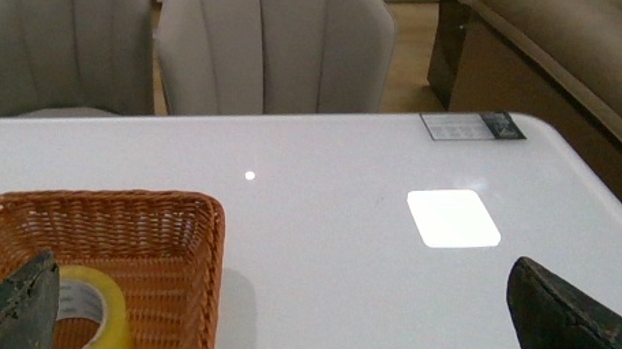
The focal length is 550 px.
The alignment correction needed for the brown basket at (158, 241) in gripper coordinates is 3.4 inches left and 10.7 inches down.
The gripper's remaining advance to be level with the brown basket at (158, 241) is 13.2 inches.
